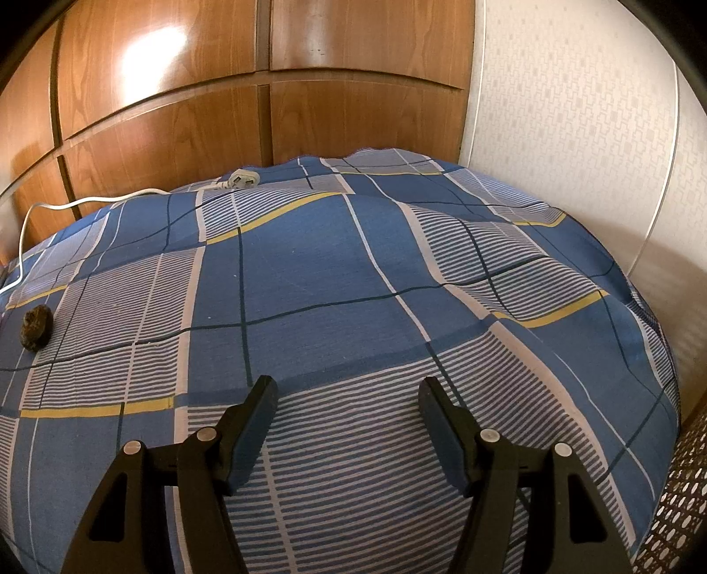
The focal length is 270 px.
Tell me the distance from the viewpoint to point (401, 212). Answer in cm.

19.3

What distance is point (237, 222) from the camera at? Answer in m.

0.215

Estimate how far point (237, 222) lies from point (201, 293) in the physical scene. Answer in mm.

84

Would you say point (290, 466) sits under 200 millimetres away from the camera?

Yes

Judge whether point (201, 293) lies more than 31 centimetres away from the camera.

No

